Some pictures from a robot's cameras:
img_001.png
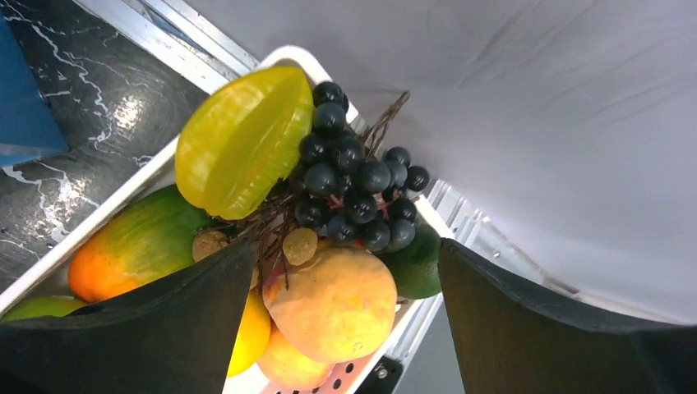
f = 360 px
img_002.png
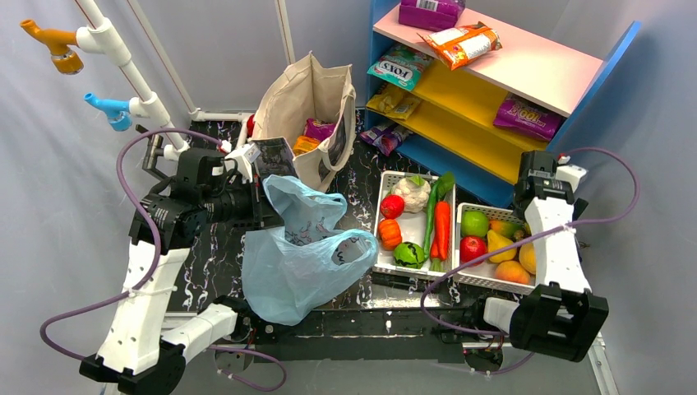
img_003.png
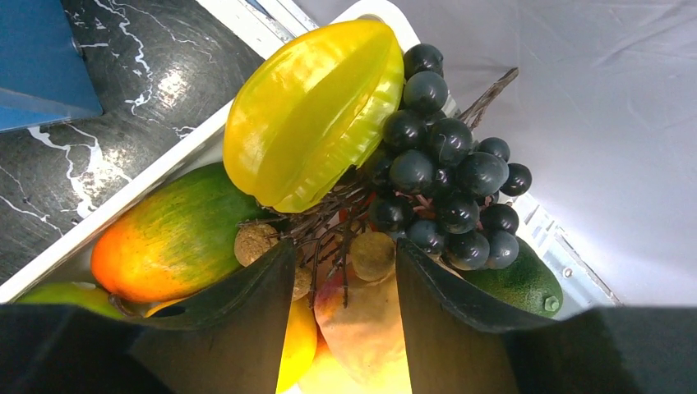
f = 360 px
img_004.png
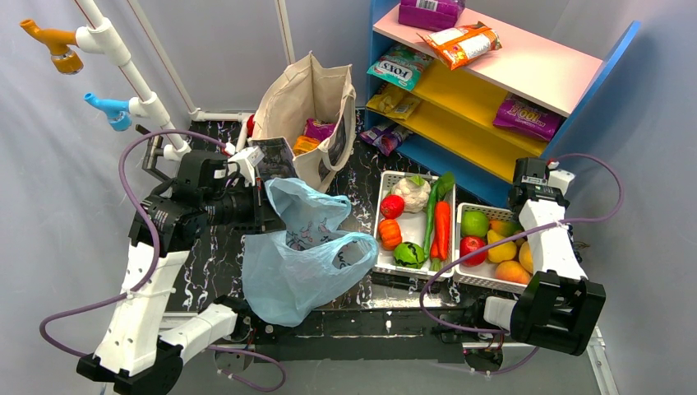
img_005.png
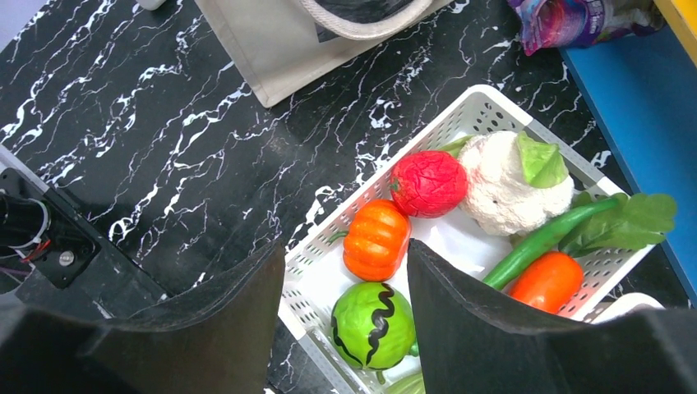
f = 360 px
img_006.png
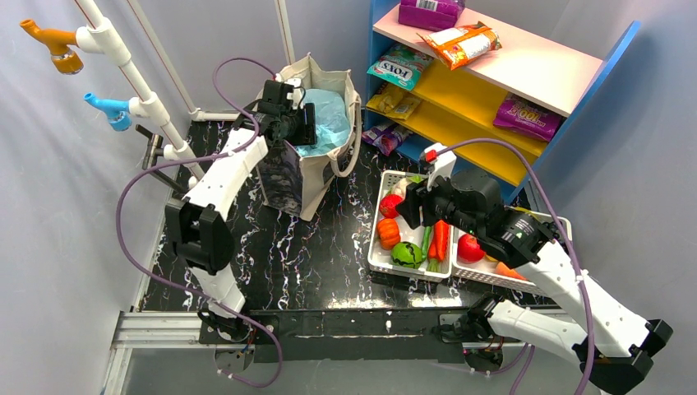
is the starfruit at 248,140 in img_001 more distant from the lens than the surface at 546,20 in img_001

yes

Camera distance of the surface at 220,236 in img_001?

approx. 22 cm

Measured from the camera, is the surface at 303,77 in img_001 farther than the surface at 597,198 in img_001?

no

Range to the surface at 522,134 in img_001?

approx. 21 cm

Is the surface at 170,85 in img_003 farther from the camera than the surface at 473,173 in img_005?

no

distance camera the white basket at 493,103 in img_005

approx. 34 cm

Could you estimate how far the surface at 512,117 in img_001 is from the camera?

approx. 20 cm

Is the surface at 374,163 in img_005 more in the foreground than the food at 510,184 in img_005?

no

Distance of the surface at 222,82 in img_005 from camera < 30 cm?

no

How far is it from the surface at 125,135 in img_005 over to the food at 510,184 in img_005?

approx. 49 cm

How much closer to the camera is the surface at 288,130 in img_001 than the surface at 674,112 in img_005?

19 cm

